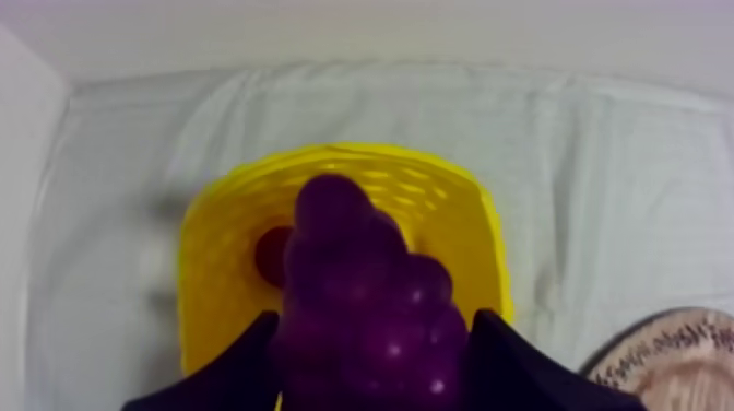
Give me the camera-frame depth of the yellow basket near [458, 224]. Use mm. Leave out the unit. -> 283
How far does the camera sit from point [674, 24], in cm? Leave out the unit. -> 30.7
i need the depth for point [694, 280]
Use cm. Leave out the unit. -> 34.0
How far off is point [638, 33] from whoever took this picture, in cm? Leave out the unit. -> 33.3
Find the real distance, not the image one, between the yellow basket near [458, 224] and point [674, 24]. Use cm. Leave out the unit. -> 31.2
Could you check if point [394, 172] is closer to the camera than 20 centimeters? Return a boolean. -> false
